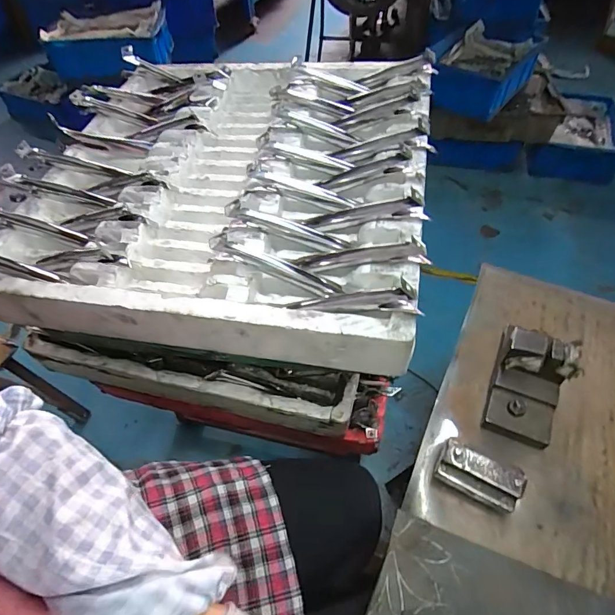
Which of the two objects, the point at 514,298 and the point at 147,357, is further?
the point at 147,357

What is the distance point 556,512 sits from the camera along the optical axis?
399 mm

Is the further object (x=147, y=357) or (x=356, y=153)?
(x=147, y=357)

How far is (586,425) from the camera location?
44.3cm

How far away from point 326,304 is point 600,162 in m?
1.81

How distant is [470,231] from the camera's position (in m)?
1.62

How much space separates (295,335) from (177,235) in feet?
0.78

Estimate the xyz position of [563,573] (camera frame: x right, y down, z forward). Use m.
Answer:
(0.224, 0.233, 0.371)

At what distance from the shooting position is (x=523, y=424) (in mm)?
429

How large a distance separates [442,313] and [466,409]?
99.2 cm

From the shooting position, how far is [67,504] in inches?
12.71

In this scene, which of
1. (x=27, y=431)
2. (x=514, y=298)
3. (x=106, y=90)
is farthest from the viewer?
(x=106, y=90)

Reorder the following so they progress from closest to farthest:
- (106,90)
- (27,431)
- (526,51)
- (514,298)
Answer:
(27,431) < (514,298) < (106,90) < (526,51)

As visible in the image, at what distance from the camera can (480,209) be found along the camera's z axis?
5.413 ft

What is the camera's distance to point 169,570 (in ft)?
1.03

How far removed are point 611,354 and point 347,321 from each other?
1.086 feet

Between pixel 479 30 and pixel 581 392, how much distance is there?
1.79 meters

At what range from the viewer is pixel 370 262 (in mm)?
454

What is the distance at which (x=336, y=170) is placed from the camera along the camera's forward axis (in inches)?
22.37

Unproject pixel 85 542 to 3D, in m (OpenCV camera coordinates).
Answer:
(-0.171, 0.181, 0.318)

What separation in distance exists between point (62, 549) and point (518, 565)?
380mm

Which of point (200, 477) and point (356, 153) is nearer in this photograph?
point (200, 477)

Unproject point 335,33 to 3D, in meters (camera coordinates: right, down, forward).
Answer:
(0.152, -1.523, 2.251)
